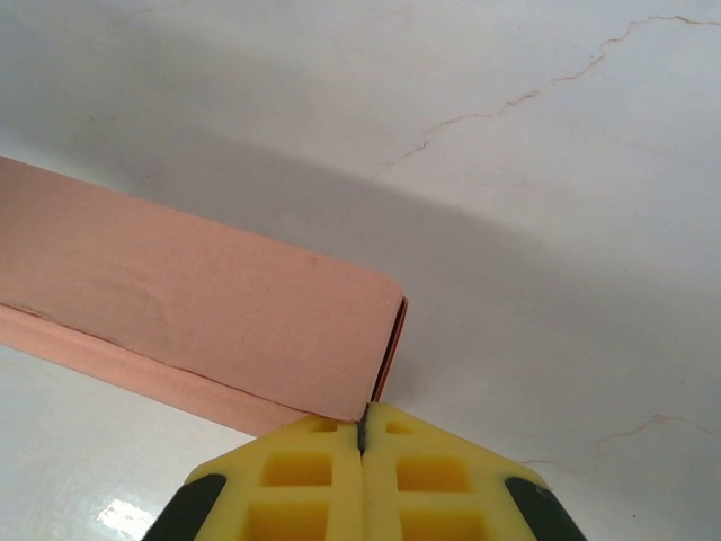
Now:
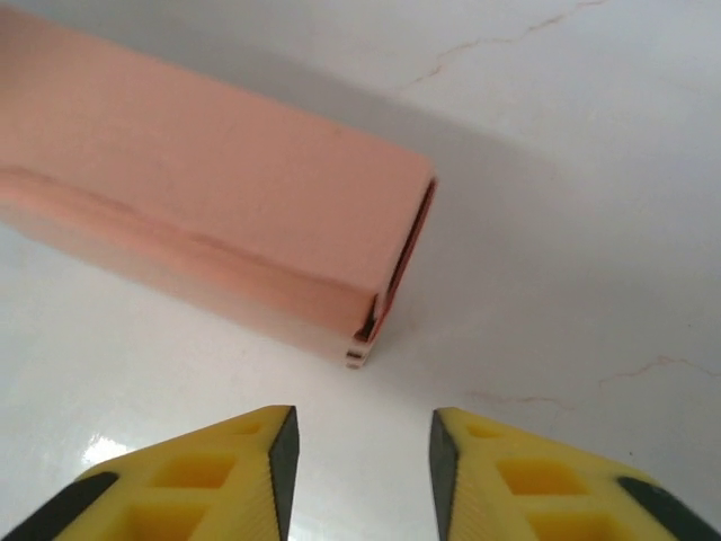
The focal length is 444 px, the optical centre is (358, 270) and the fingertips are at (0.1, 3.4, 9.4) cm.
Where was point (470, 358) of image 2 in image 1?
[468, 423]
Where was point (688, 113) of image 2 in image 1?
[663, 175]
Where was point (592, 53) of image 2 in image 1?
[568, 124]
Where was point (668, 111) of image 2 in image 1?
[644, 174]
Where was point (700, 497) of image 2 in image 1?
out of view
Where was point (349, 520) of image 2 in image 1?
out of view
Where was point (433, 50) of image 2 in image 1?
[419, 127]
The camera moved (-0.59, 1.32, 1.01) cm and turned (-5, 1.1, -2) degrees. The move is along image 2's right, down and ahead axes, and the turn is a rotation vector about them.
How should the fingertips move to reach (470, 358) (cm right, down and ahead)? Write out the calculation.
Same point in image 1: (468, 423)
Lens distortion: small
Corrected for the turn = (468, 423) rotated by (5, -1.1, 2) degrees = (452, 384)
Parallax in y = 384 − 358 = 26 px
Pixels from centre = 384 − 270 = 114 px
Depth = (focal length × move down − pixels from centre × move ahead) ÷ parallax = (444 × 1.32 − 114 × 1.01) ÷ 26 = (586.08 − 115.14) ÷ 26 = 470.94 ÷ 26 = 18.1 cm
Right of the camera = (x − centre x) × depth ÷ focal length = (470 − 358) × 18.1 ÷ 444 = 4.6 cm
Down from the camera = (y − centre y) × depth ÷ focal length = (358 − 270) × 18.1 ÷ 444 = 3.6 cm
Offset = (right, down, depth) − fingertips = (4.6, 3.6, 18.1) − (0.1, 3.4, 9.4) = (4.5, 0.2, 8.7) cm
If I closed now, would that point be between the fingertips? no
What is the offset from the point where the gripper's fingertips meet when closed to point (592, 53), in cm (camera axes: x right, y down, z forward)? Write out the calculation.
Same point in image 1: (568, 124)
Lens distortion: small
Corrected for the turn = (568, 124) rotated by (5, -1.1, 2) degrees = (570, 89)
Parallax in y = 89 − 53 = 36 px
Pixels from centre = 89 − 270 = -181 px
Depth = (focal length × move down − pixels from centre × move ahead) ÷ parallax = (444 × 1.32 − (-181) × 1.01) ÷ 36 = (586.08 − (-182.81)) ÷ 36 = 768.89 ÷ 36 = 21.4 cm
Right of the camera ≈ 11.4 cm
Down from the camera ≈ -10.6 cm
Offset = (right, down, depth) − fingertips = (11.4, -10.6, 21.4) − (0.1, 3.4, 9.4) = (11.3, -14.0, 12.0) cm
If I closed now, would that point be between the fingertips? no
